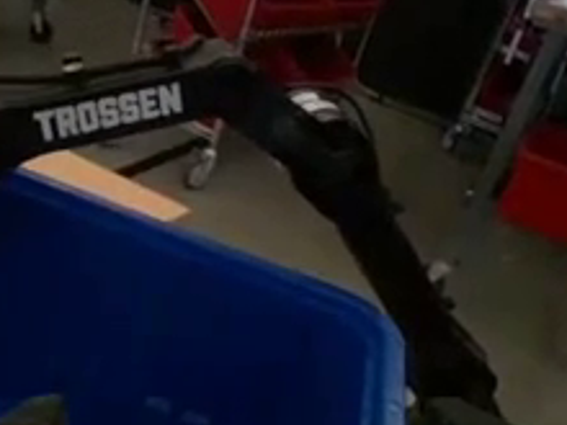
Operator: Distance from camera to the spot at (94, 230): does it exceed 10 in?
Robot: yep
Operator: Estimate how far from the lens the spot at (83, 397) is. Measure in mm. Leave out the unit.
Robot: 640
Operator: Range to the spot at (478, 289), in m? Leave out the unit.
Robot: 3.009
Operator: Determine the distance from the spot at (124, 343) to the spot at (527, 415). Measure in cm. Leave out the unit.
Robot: 197.8
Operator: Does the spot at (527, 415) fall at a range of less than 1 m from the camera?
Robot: nope
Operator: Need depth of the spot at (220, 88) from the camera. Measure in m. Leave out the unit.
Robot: 0.529
